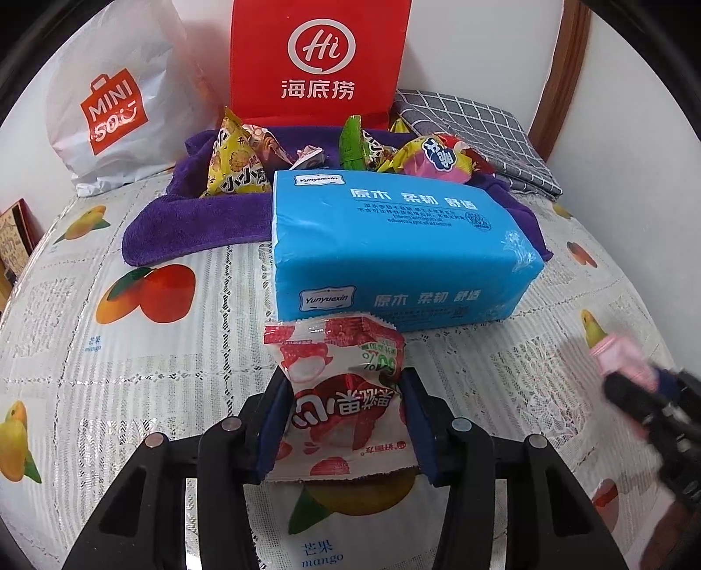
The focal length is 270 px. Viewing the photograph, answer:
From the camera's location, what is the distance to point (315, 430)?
94 millimetres

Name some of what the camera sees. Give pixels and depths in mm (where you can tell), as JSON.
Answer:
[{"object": "red-and-white packet", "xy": [340, 395], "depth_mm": 95}, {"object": "blue tissue pack", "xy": [394, 246], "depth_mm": 108}, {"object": "white bag", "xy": [114, 101]}, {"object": "purple towel", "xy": [189, 219], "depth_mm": 153}, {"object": "red bag", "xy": [320, 62]}]

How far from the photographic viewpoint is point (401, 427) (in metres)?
0.101

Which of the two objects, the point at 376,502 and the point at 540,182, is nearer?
the point at 376,502

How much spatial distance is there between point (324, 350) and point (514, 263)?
0.109 metres

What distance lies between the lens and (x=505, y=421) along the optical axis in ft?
0.390

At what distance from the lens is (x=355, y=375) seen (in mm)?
100

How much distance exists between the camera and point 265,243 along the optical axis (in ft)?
0.605

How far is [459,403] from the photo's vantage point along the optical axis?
125 millimetres

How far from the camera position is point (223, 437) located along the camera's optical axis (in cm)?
6.8

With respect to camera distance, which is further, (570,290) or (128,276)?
(570,290)

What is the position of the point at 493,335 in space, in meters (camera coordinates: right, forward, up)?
(0.096, 0.156, -0.020)

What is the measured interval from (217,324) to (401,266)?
10.3cm

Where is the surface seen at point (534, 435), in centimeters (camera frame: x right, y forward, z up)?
(6.2, 6.5, -4.3)

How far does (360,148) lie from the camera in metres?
0.216

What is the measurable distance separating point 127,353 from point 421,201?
185 mm

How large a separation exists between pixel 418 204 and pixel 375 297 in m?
0.055

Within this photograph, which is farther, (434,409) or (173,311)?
(173,311)
